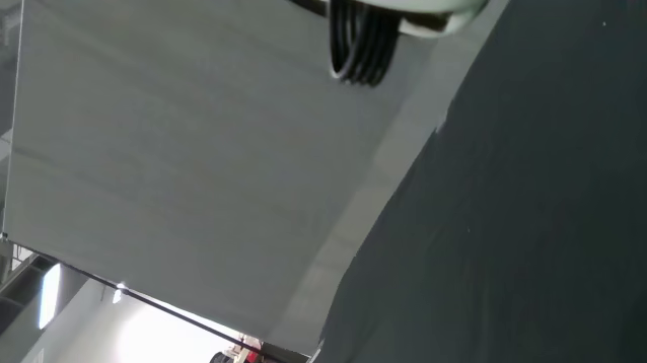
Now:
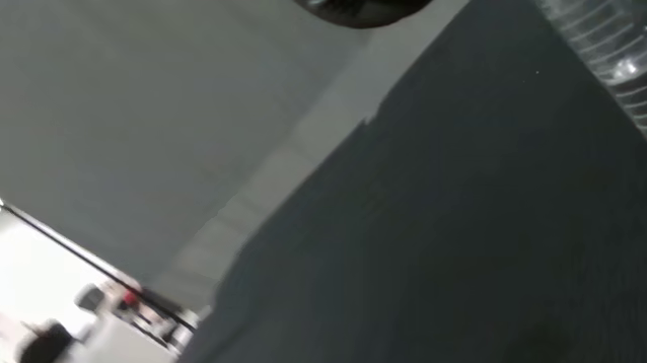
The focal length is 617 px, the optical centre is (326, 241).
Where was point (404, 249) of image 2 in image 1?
[487, 239]
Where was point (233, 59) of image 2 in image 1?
[298, 107]
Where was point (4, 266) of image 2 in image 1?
[138, 350]
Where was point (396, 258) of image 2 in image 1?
[481, 250]
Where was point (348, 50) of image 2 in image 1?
[407, 69]
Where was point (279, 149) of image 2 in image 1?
[360, 182]
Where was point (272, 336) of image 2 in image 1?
[375, 362]
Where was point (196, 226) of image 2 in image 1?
[298, 275]
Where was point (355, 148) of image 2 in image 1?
[426, 156]
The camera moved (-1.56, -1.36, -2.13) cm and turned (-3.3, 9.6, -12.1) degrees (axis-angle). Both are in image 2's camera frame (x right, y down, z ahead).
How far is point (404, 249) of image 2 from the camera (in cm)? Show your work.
Match in image 1: (487, 239)
Lens distortion: small
With the camera's turn undone = (487, 239) rotated by (3.3, -9.6, 12.1) degrees = (382, 226)
Parallax in y = 226 - 249 = -23 px
Pixels from centre = 226 - 241 = -15 px
Depth = (focal length * move down - pixels from centre * move ahead) / parallax = (617 * (-1.36) - (-15) * (-2.13)) / (-23) = (-839.12 - 31.95) / (-23) = -871.07 / (-23) = 37.9 cm
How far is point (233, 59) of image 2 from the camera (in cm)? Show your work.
Match in image 1: (298, 107)
Lens distortion: small
With the camera's turn undone = (298, 107) rotated by (3.3, -9.6, 12.1) degrees = (226, 53)
Parallax in x = 226 - 233 = -7 px, too small to triangulate
Estimated depth ≈ 169.4 cm
